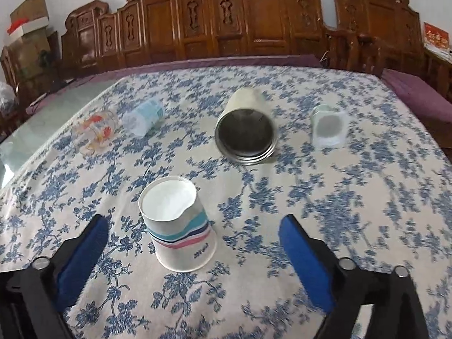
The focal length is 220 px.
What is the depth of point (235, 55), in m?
1.270
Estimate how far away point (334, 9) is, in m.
0.957
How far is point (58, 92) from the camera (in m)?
1.452
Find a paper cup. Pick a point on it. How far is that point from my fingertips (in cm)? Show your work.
Where the fingertips would meet: at (195, 217), depth: about 12.9 cm
Paper cup: at (184, 236), depth: about 18.6 cm
Ahead = object depth - fingertip depth = 18.6 - 12.9 = 5.7 cm
Right of the fingertips: about -1.0 cm
Down from the fingertips: about 3.4 cm
Straight-line distance = sqrt(ahead^2 + right^2 + down^2) = sqrt(5.7^2 + (-1.0)^2 + 3.4^2) = 6.7 cm
